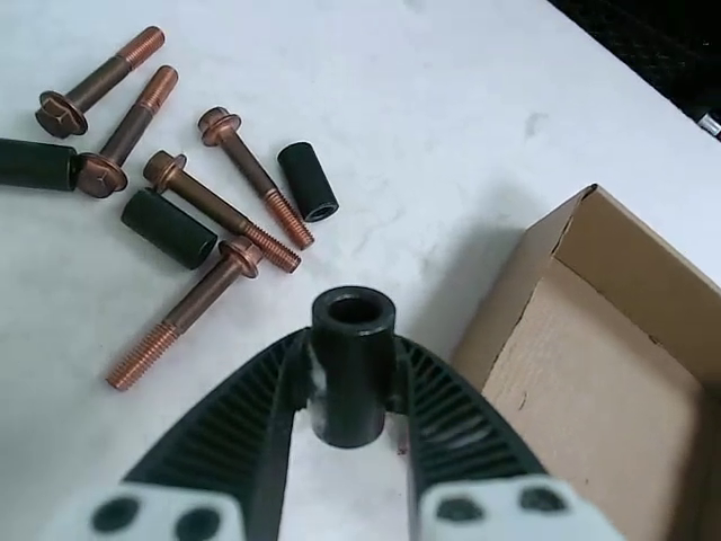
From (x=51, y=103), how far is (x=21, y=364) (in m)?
0.104

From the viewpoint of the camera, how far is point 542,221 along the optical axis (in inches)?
10.76

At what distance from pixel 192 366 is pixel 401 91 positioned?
20.0 cm

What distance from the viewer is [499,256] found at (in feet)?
0.917

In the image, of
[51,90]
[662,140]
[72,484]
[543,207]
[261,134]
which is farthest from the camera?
[662,140]

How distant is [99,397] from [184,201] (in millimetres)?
88

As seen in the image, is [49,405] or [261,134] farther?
[261,134]

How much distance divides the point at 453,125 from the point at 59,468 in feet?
0.850

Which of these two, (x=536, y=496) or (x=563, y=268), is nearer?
(x=536, y=496)

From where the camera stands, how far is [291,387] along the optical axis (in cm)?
11.9

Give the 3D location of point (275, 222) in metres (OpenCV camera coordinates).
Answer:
(-0.044, -0.022, 0.236)

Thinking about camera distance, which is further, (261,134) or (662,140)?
(662,140)

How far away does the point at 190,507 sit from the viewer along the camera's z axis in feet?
0.241

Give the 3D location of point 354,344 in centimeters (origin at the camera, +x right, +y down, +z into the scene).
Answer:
(-0.4, 1.7, 11.6)

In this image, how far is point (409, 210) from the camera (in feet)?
0.887

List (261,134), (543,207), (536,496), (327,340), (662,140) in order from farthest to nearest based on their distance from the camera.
(662,140) → (543,207) → (261,134) → (327,340) → (536,496)

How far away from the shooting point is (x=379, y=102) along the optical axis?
11.60 inches

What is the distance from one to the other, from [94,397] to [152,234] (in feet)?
0.211

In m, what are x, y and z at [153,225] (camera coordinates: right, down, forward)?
(-0.086, -0.018, 0.203)

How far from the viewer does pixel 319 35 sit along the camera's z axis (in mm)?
300

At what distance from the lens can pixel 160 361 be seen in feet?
0.645

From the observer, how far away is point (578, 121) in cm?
35.5
